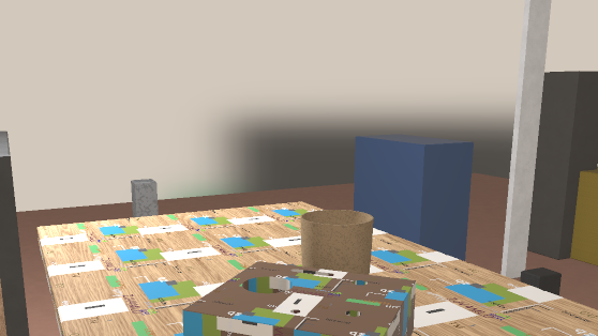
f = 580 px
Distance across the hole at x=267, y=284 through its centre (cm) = 4.7
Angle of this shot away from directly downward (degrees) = 82
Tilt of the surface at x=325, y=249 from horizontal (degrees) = 88
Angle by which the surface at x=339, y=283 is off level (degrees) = 0
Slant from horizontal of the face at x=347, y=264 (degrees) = 87
